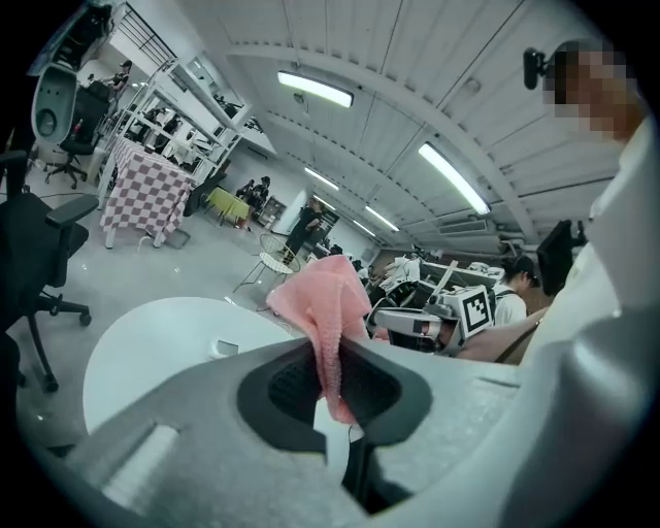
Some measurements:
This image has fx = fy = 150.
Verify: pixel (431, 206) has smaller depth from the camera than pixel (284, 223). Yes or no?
yes
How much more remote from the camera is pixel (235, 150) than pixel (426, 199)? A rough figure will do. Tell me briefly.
It's 1.0 meters farther away.
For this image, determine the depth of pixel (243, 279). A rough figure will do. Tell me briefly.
Its depth is about 1.8 meters.
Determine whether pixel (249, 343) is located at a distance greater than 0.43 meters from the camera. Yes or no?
no
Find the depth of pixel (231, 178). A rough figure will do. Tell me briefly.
Somewhere near 3.8 meters.
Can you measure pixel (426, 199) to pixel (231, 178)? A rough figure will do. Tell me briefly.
5.1 meters or so.
